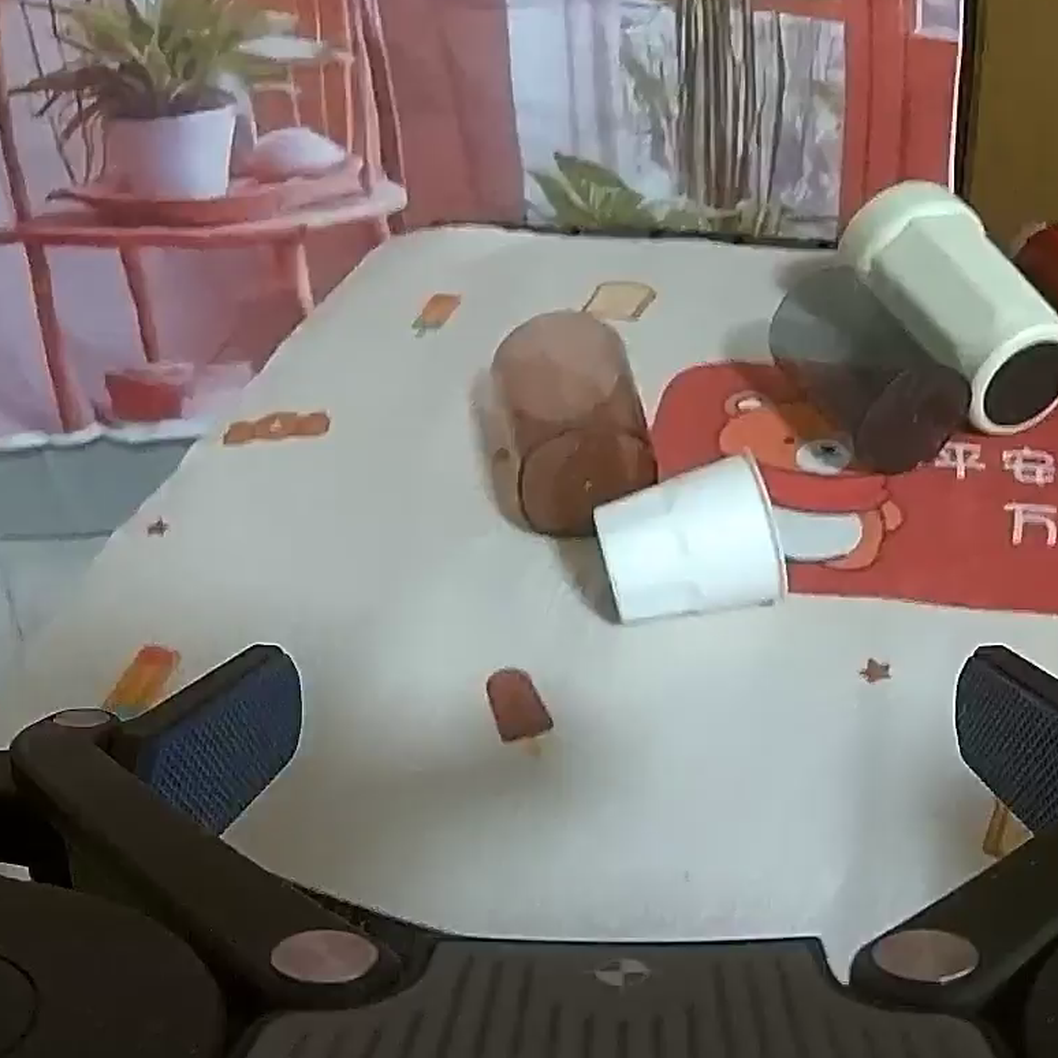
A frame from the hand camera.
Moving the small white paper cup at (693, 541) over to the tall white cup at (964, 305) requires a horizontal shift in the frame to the right.
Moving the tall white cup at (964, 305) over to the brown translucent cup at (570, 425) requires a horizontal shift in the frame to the left.
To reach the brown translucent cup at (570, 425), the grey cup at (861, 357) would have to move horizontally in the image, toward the left.
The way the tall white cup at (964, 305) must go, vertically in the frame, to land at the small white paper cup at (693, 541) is down.
